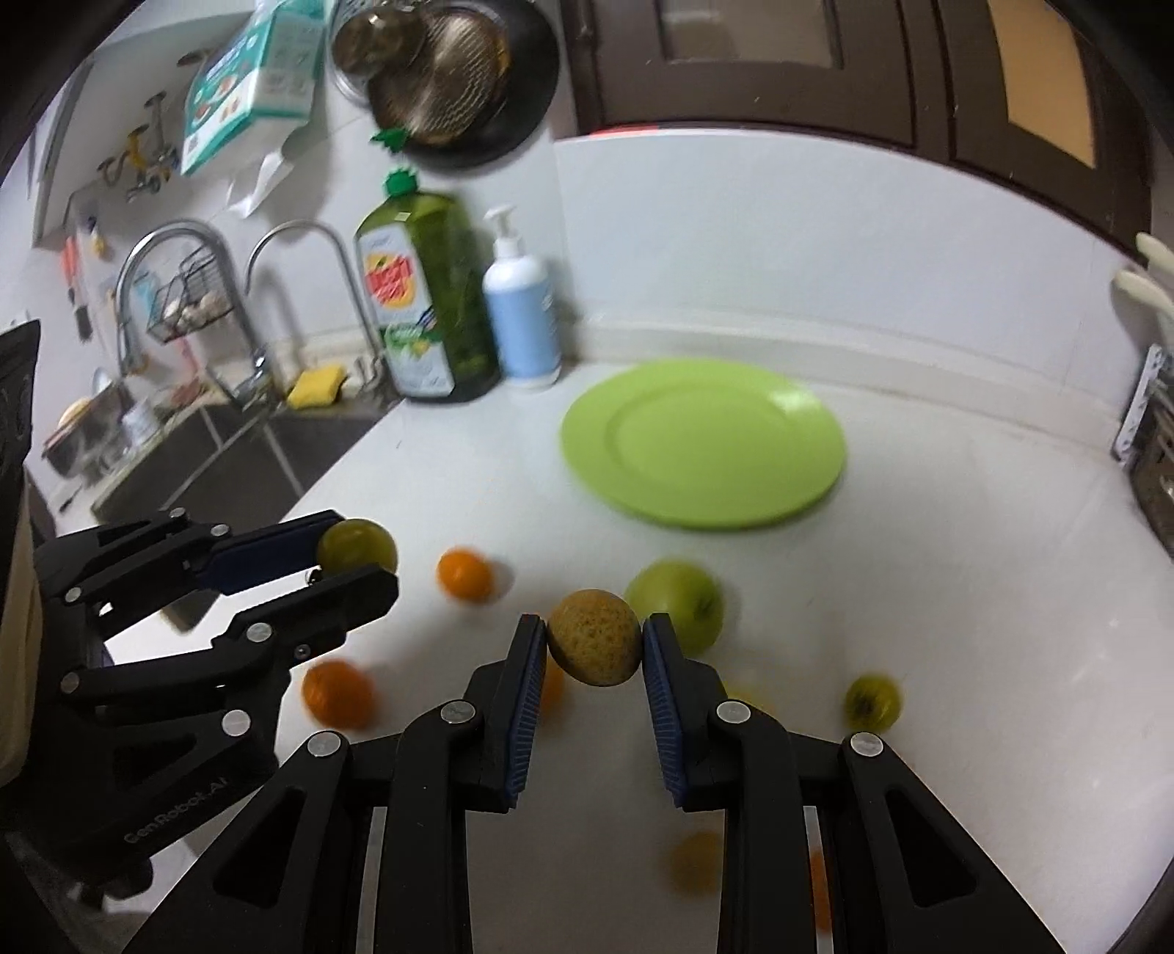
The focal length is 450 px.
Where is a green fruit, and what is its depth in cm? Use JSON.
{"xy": [674, 588], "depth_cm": 20.1}
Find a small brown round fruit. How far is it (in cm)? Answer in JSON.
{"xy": [596, 647], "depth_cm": 11.2}
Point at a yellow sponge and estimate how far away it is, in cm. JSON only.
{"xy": [315, 389], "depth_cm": 54.7}
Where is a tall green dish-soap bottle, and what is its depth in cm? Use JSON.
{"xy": [417, 253], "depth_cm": 33.7}
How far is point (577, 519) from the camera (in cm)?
30.6
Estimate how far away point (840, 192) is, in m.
0.291
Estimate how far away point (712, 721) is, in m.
0.074
